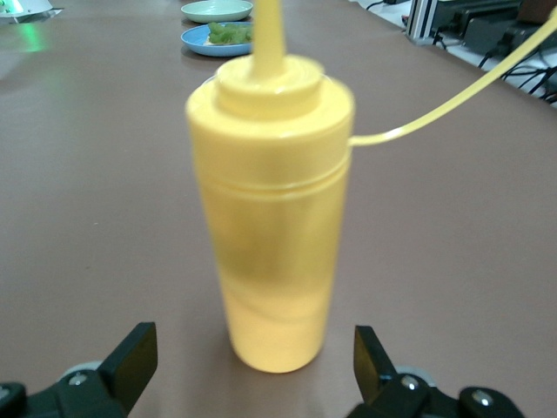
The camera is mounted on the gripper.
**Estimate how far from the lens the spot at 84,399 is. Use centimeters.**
About 9.7cm.

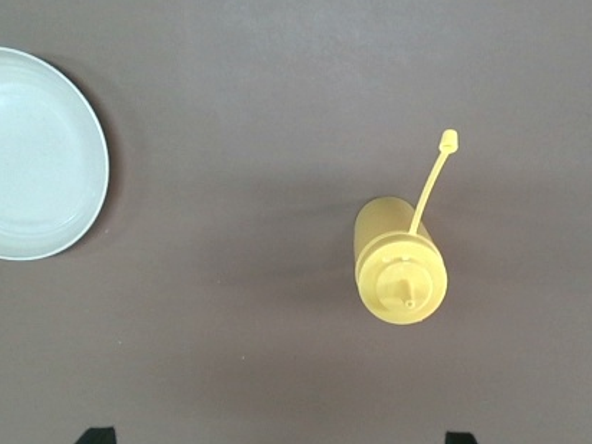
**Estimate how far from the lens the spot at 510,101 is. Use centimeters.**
About 50.3cm.

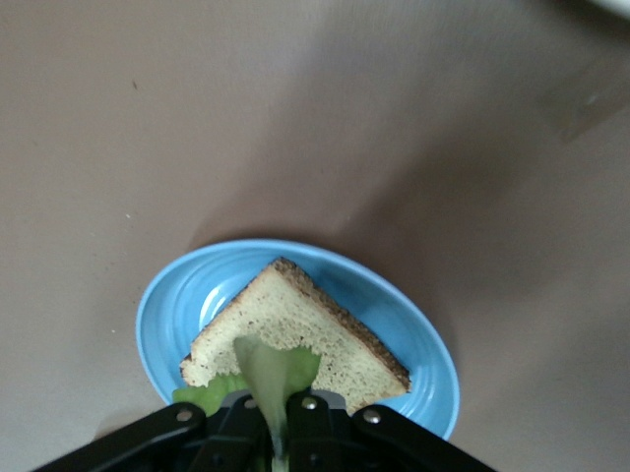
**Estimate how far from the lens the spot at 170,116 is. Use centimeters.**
About 19.7cm.

